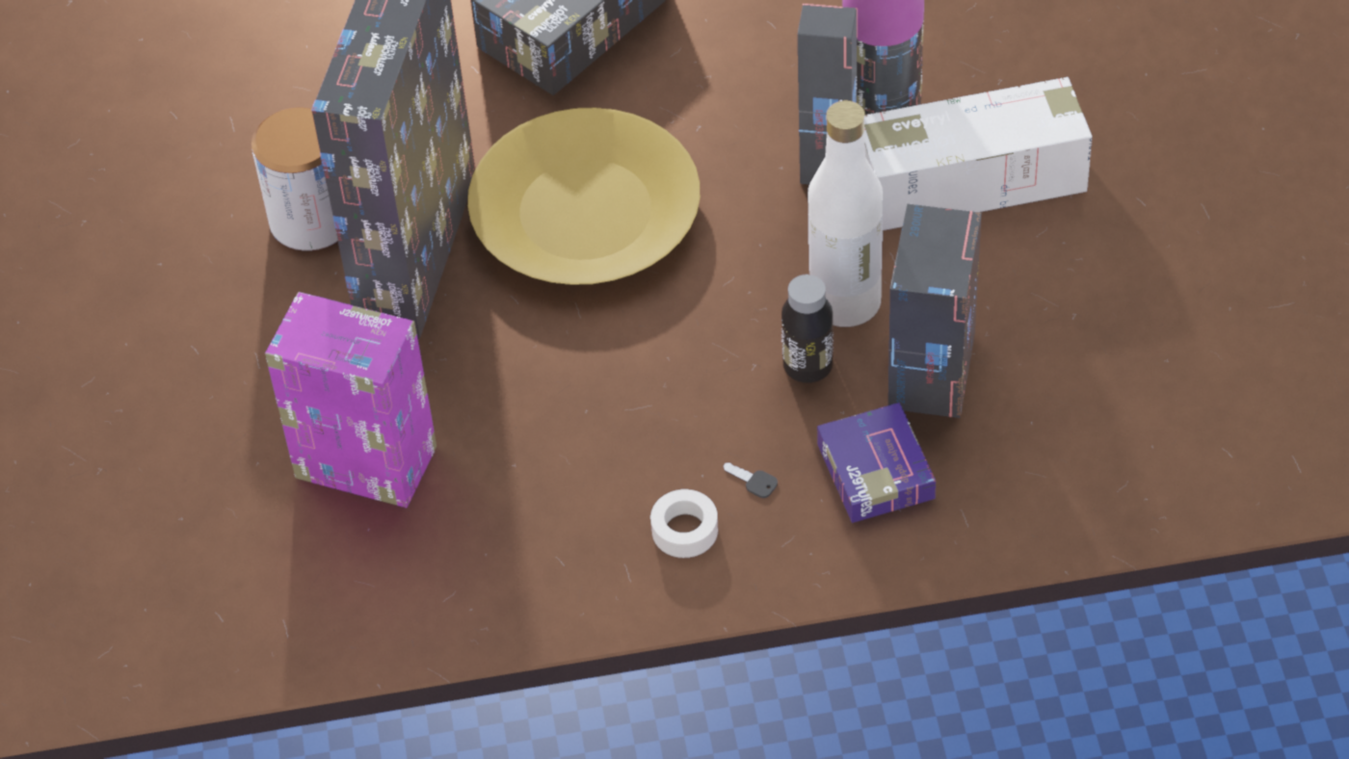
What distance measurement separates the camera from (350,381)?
2.375 metres

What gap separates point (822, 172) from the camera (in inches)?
97.26

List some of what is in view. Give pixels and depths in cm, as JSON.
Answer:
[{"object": "box", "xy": [980, 150], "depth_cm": 260.5}, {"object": "bottle", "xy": [807, 330], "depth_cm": 249.9}]

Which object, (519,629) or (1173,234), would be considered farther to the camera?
(1173,234)

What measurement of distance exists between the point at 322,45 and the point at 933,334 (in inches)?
27.52

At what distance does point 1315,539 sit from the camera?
7.997 feet

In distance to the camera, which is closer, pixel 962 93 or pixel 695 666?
pixel 962 93

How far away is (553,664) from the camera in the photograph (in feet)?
7.866

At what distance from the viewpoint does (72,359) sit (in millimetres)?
2603

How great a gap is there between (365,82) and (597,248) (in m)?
0.321

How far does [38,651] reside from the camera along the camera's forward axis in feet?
7.955

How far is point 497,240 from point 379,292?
132mm

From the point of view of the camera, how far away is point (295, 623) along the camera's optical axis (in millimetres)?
2430

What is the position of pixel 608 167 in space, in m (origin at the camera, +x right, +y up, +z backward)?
(-0.058, 0.187, -2.703)

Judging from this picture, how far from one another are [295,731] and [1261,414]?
131.5 cm

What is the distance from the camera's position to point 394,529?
2.481m

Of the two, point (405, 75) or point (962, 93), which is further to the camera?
point (962, 93)

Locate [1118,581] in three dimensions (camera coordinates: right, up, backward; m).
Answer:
(0.352, -0.160, -2.436)
